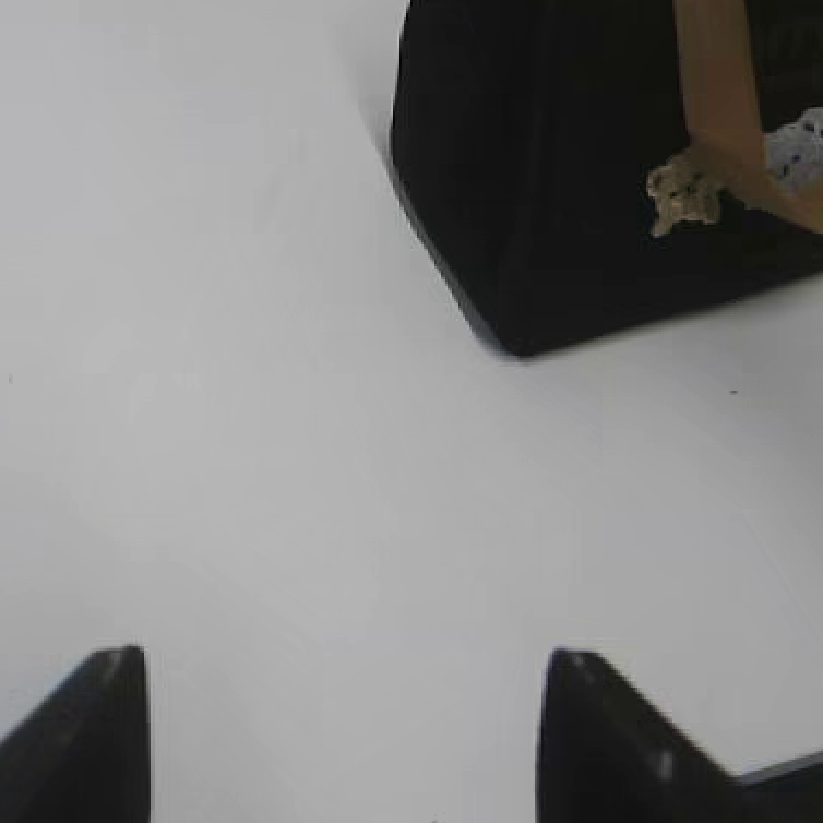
### Operator question: is the black bag at pixel (564, 151) on the right of the gripper?
yes

### Based on the hand-eye camera, up or down to aim at the black bag at pixel (564, 151)?
up

### The black bag at pixel (564, 151): how far in front of the fingers, along the direction the hand points?
10.8 inches

